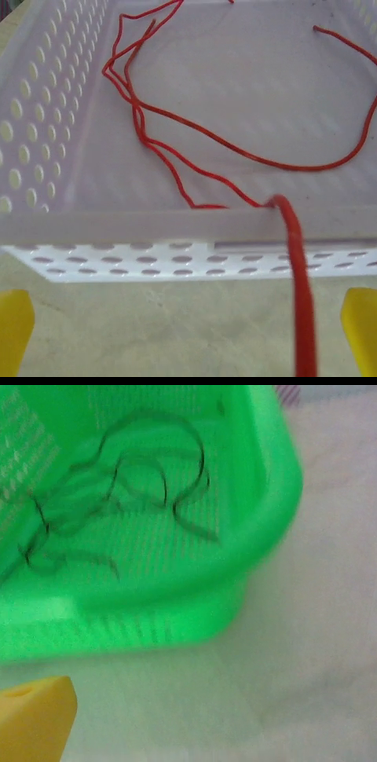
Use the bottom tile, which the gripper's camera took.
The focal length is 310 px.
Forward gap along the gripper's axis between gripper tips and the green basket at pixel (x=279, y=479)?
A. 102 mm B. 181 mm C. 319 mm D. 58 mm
D
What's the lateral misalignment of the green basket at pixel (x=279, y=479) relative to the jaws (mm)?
20 mm to the right
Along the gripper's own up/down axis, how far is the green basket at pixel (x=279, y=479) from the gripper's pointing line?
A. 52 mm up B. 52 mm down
A
